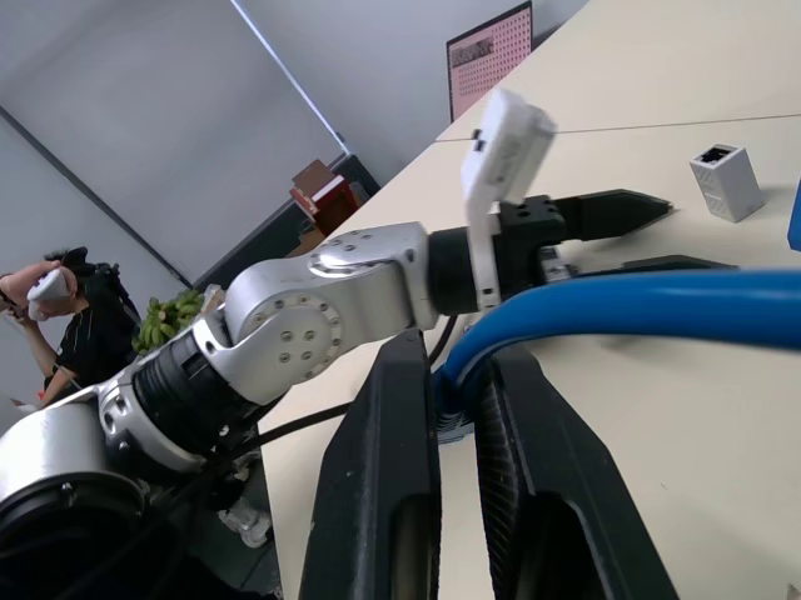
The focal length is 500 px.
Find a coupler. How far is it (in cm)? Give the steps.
Location: (727, 179)
Endpoints: (712, 145), (743, 219)
Size in pixels = √((743 − 712)² + (219 − 145)²) = 80 px
Actual size ≈ 4.0 cm
Depth = focal length × actual size ÷ size in pixels = 500 × 4.0 ÷ 80 = 25.0 cm
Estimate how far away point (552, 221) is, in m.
0.240
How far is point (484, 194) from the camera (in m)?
0.224
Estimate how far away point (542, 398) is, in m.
0.072
